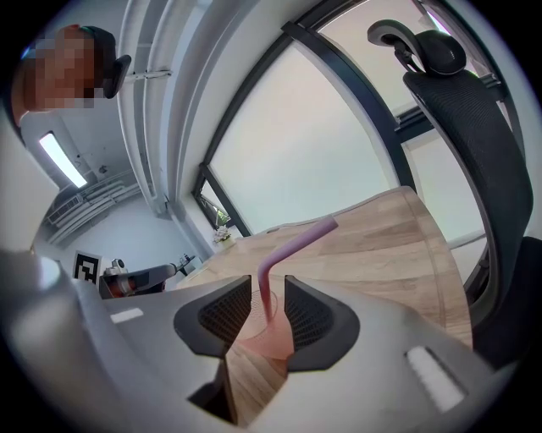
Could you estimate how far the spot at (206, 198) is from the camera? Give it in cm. roughly 224.0 cm
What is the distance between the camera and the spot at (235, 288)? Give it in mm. roughly 83 mm
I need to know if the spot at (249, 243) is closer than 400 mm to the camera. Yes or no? no
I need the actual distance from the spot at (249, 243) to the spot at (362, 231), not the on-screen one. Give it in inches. roughly 27.6 in
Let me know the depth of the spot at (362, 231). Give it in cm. roughly 29.5 cm
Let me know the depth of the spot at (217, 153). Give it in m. roughly 1.373 m
